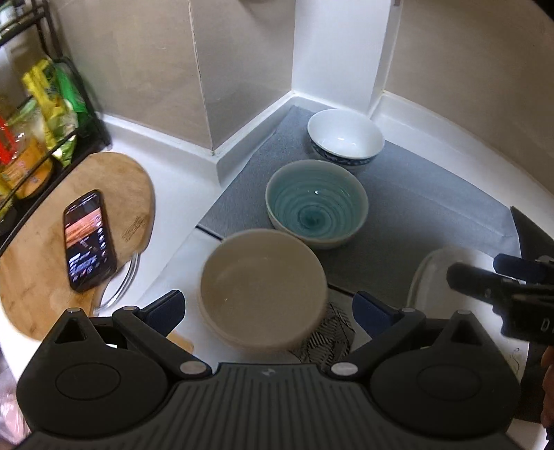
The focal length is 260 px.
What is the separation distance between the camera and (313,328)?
0.780ft

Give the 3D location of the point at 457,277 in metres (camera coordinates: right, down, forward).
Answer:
(0.236, 0.055, 0.254)

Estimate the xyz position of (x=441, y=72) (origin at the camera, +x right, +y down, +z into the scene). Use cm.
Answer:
(34.9, -32.9, 35.2)

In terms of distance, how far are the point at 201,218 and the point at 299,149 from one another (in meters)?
0.191

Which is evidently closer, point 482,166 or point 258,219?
point 258,219

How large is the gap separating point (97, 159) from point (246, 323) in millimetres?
443

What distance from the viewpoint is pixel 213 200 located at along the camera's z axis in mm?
361

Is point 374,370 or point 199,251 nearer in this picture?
point 374,370

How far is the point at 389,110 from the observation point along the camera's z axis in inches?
18.92

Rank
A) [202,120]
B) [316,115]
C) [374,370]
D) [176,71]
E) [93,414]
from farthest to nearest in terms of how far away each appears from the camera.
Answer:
[316,115]
[202,120]
[176,71]
[374,370]
[93,414]

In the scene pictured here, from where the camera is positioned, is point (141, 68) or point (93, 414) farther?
point (141, 68)

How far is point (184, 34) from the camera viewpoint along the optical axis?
0.643 feet

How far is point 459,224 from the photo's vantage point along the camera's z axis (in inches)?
12.93

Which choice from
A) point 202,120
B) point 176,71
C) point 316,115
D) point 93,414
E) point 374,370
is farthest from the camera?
point 316,115

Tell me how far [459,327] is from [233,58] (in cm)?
33.3

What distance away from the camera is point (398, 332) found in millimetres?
75

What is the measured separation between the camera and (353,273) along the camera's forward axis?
0.299m

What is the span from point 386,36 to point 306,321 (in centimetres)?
42.9

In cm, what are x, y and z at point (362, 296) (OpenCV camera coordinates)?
(4.8, 3.3, 12.3)

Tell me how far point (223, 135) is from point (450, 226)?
14.56 inches

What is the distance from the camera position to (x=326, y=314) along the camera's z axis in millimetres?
277

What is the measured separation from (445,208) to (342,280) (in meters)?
0.226

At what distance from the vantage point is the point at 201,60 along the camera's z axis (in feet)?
0.729
